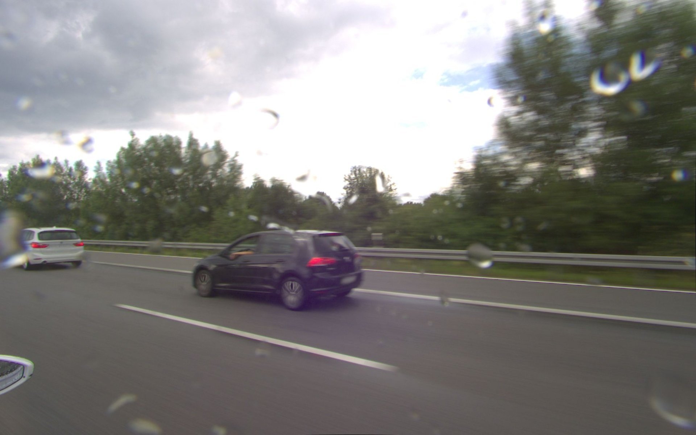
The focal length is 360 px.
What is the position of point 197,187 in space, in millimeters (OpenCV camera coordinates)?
(-11664, -2670, 27384)

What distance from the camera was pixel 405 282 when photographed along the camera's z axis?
979 centimetres

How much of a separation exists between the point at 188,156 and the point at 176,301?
24.6 meters

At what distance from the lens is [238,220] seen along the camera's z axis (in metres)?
24.0

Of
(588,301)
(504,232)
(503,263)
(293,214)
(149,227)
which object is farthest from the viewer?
(149,227)

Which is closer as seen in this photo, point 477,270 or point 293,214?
point 477,270

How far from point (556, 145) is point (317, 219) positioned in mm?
13665

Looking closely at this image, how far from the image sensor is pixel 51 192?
42825mm

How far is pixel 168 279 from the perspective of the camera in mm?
10705

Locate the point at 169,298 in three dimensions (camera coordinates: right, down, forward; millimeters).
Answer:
(-3947, 1568, 7828)

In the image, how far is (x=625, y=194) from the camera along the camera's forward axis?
985 cm

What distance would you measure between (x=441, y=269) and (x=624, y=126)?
683 cm

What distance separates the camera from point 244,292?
722cm

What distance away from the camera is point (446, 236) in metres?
14.6

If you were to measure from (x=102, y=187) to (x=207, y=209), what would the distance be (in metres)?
11.5

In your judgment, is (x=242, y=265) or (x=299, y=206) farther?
(x=299, y=206)

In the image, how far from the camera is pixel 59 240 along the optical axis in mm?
13259

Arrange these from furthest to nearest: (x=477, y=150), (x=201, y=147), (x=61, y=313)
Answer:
(x=201, y=147)
(x=477, y=150)
(x=61, y=313)

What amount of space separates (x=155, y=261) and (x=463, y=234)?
13.7 m

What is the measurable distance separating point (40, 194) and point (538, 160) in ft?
167

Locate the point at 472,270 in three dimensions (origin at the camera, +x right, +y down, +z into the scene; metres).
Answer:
(4.23, 1.51, 12.10)

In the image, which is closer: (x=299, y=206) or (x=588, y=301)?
(x=588, y=301)

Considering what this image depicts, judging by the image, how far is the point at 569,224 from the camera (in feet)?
38.9
